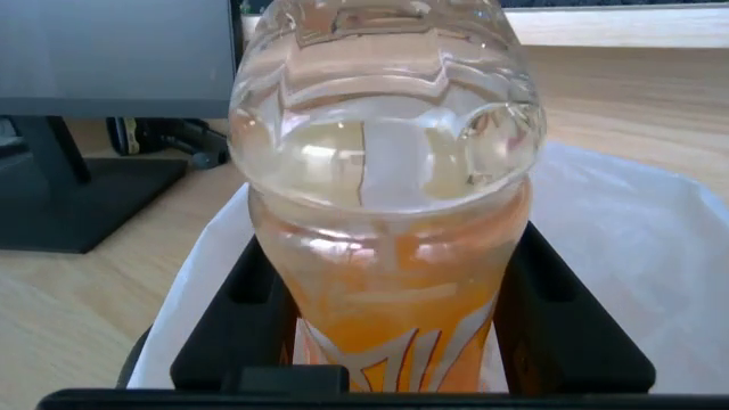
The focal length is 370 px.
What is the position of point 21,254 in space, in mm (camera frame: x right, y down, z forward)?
(-306, 41, 335)

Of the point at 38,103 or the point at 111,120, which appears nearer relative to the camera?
the point at 38,103

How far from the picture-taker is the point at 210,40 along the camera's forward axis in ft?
0.99

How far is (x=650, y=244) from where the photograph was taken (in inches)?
5.52

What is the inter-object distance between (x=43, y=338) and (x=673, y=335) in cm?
35.7

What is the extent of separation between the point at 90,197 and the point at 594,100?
1.656 feet

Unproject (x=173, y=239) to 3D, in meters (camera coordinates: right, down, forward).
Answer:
(-0.174, 0.029, 0.345)

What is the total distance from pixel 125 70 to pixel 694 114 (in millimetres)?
472

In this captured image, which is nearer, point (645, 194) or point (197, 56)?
point (645, 194)

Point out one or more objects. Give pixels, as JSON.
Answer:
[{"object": "bottle", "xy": [387, 171]}]

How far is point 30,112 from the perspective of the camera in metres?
0.34

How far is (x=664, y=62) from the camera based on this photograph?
0.29m

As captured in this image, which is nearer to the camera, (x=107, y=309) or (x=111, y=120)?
(x=107, y=309)

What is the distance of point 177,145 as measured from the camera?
0.51 metres

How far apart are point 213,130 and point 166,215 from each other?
181mm

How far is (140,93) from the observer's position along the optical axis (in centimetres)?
32.4

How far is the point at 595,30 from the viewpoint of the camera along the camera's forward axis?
0.750 feet

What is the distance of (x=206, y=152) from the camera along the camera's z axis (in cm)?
48.5
